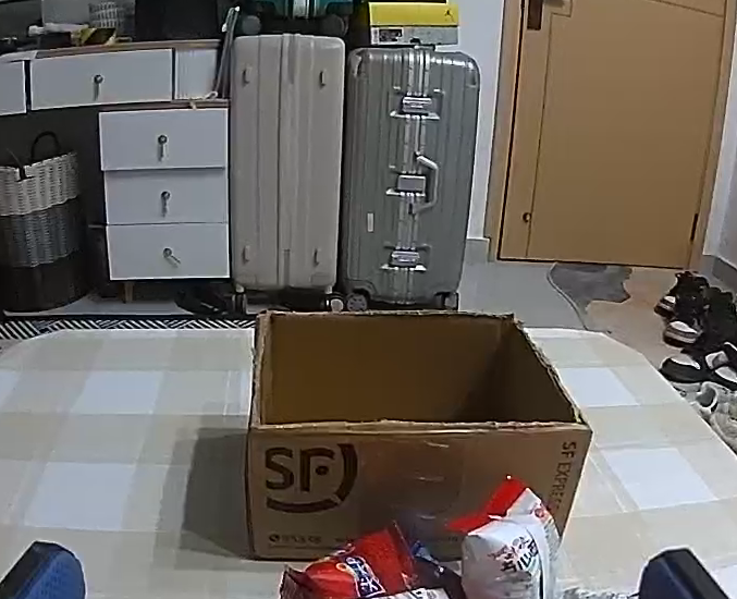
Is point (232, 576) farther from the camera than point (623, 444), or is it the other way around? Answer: point (623, 444)
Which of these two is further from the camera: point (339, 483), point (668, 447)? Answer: point (668, 447)
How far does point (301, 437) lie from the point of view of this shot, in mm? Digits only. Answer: 407
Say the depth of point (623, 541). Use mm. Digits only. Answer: 456
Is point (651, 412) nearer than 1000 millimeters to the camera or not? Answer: yes
